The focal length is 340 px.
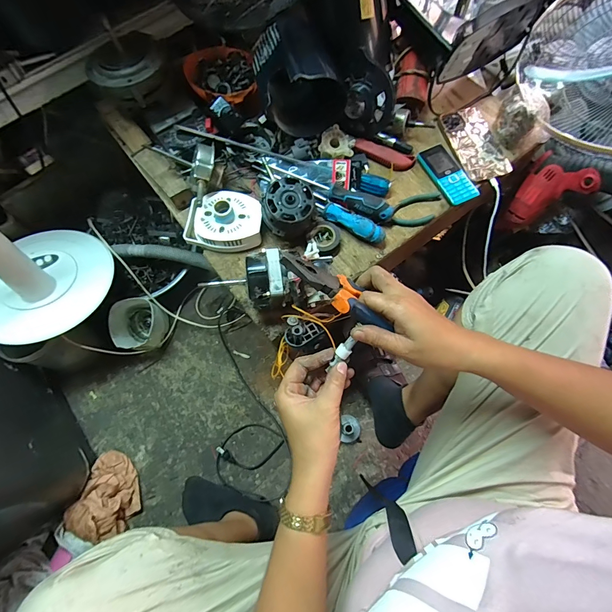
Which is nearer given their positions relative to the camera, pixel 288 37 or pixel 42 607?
pixel 42 607

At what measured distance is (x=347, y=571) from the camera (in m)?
0.40

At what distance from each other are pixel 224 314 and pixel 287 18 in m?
0.59

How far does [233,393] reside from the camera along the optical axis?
0.82 metres

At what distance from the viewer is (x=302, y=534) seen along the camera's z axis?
1.004ft

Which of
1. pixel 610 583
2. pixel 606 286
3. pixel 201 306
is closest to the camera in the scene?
pixel 610 583

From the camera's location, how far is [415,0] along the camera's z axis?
2.150 feet

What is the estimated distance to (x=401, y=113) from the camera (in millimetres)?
608

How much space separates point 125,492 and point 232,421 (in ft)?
0.86

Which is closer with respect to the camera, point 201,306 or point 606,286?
point 606,286

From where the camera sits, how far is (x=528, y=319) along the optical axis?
1.334ft

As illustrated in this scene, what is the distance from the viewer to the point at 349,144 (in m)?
0.60

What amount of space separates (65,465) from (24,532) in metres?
0.14

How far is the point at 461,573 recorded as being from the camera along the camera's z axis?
0.796ft

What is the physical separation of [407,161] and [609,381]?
0.46 meters

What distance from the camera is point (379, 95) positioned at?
582mm

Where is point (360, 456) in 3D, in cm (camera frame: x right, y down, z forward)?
(12.1, 33.8, 75.5)

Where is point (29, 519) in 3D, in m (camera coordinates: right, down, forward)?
(-0.562, 0.433, 0.683)

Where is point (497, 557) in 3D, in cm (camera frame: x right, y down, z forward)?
(13.5, 17.8, 23.8)

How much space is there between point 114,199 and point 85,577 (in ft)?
2.71

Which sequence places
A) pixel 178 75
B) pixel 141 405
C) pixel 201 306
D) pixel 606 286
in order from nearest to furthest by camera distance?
pixel 606 286
pixel 178 75
pixel 141 405
pixel 201 306

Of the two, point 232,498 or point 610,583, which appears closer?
point 610,583

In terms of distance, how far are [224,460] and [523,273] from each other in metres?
0.69
